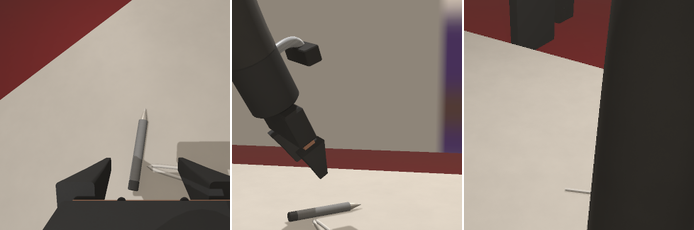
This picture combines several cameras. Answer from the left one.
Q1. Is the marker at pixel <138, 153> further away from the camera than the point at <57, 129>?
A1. No.

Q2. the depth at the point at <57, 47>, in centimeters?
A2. Estimated at 172 cm.

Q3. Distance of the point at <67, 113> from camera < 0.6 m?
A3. Yes.

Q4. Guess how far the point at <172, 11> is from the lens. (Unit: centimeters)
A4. It's about 35 cm away.

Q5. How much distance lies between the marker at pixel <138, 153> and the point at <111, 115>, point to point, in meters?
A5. Estimated: 0.09 m.

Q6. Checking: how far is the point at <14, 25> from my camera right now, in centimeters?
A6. Its depth is about 215 cm.

